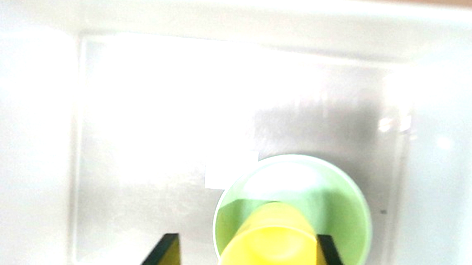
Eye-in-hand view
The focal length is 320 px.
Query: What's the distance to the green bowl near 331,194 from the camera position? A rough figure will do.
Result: 29 centimetres
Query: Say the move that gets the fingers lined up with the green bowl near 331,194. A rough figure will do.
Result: 7 centimetres right and 0 centimetres up
